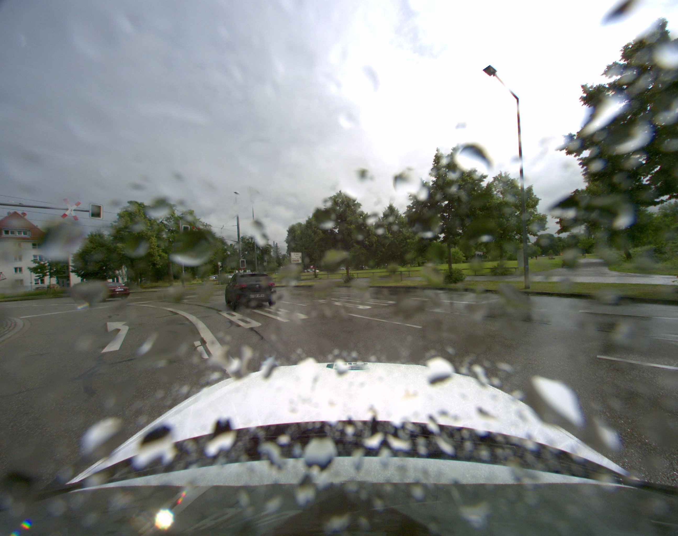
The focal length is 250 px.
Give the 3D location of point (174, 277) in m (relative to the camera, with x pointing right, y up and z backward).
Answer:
(-34.30, -2.28, -51.35)

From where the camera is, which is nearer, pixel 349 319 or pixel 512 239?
pixel 349 319

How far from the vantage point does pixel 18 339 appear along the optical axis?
22.4 ft

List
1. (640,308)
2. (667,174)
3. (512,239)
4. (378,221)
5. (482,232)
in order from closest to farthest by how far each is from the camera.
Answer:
(640,308), (667,174), (482,232), (512,239), (378,221)

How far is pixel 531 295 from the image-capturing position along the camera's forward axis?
11454 mm

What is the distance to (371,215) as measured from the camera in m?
24.9

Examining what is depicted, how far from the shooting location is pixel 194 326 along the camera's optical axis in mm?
7422

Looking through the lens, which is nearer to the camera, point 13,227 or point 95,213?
point 95,213

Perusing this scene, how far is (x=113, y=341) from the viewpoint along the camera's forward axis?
6.07m

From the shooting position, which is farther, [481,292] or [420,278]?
[420,278]

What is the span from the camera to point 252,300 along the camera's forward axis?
9.93 meters

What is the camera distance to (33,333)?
298 inches

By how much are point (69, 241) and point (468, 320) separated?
9017 cm

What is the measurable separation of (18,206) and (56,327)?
11786 millimetres

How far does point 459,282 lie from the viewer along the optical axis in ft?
55.7

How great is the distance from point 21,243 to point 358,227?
7989 cm

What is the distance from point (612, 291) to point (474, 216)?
28.6 ft

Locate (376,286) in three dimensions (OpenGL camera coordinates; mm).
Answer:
(2509, -1537, -19538)

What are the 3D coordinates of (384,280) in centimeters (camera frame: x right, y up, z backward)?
(391, -137, -2425)

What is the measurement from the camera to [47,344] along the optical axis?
6158 mm

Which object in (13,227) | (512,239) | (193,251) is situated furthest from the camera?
(13,227)

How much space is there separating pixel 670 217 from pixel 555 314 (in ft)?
131

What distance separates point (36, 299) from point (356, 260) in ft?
188
